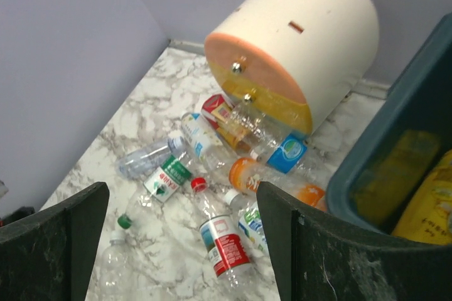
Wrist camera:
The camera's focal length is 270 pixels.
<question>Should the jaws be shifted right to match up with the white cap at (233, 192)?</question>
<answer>Yes.</answer>
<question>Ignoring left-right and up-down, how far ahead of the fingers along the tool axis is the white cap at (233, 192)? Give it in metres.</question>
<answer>That'd be 0.185 m.</answer>
